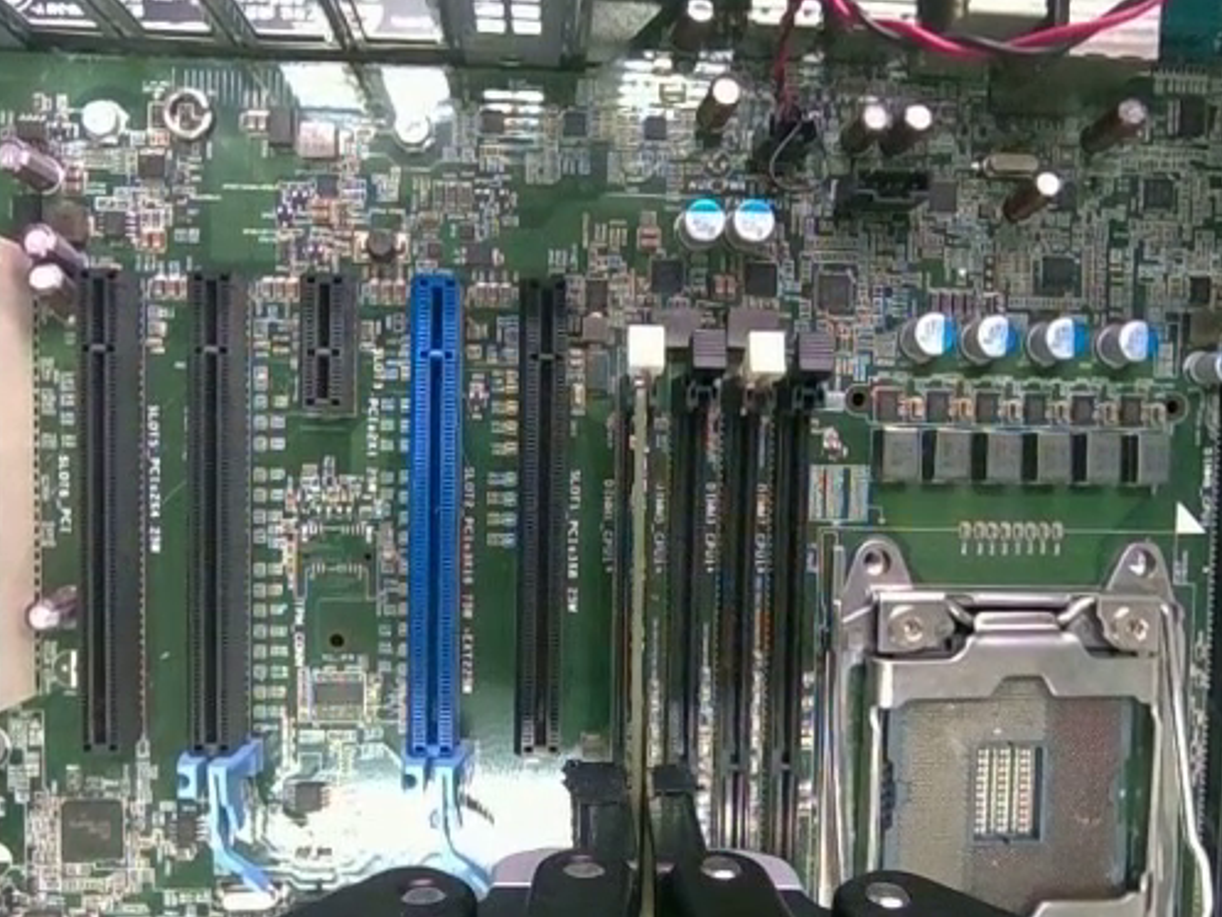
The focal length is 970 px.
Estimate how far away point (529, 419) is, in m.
0.186
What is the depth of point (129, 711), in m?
0.184
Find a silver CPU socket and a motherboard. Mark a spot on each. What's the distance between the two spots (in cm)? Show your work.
Silver CPU socket: pixel (1016, 765), depth ≈ 19.6 cm
Motherboard: pixel (355, 645), depth ≈ 19.0 cm
Difference in the image plane ≈ 13.5 cm
Depth difference = 19.6 - 19.0 = 0.6 cm
Straight-line distance = sqrt(difference in the image plane^2 + depth difference^2) = sqrt(13.5^2 + 0.6^2) = 13.5 cm
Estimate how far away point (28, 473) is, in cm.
18.2
